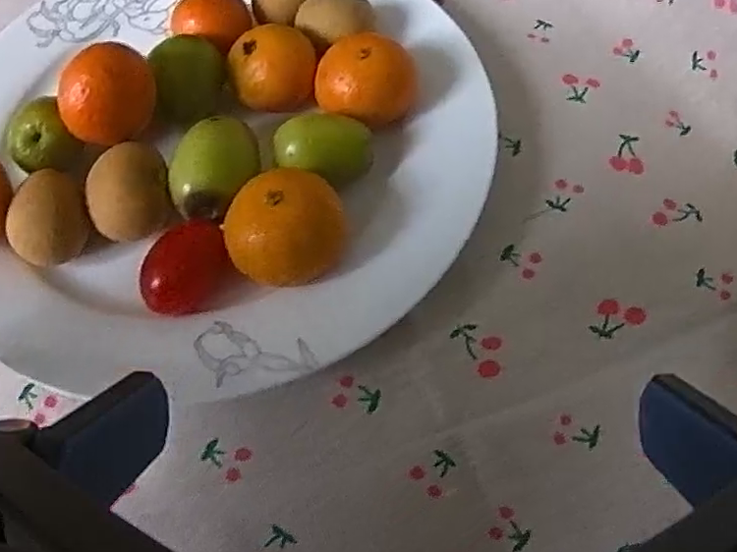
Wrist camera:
1. The location of the white plate at 412,264: how do I move the red tomato at 186,279 there, using the camera's left/right, up/down and forward/back?
A: right 6.3cm; up 0.4cm; forward 1.0cm
B: left 6.3cm; up 0.4cm; forward 1.0cm
A: right 6.3cm; up 0.4cm; forward 1.0cm
2. Quick check: is the red tomato at 186,279 narrow enough for fingers that open to 4cm?
A: Yes
B: No
A: Yes
